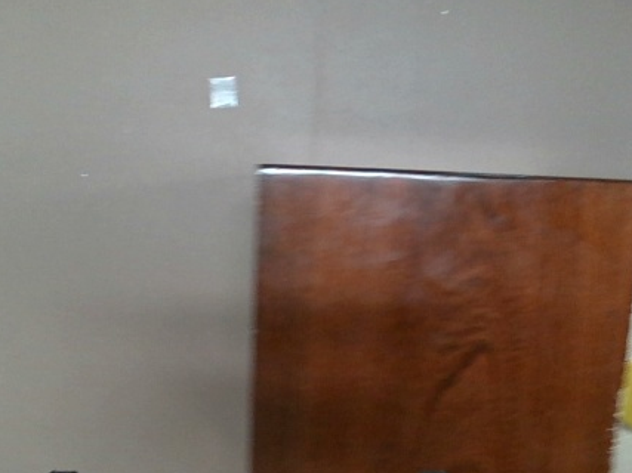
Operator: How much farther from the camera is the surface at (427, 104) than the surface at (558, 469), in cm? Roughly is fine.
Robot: 19
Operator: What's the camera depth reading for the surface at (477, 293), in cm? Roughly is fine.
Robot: 38
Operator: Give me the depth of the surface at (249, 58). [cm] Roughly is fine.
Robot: 58
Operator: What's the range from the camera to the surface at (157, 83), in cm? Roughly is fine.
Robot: 58
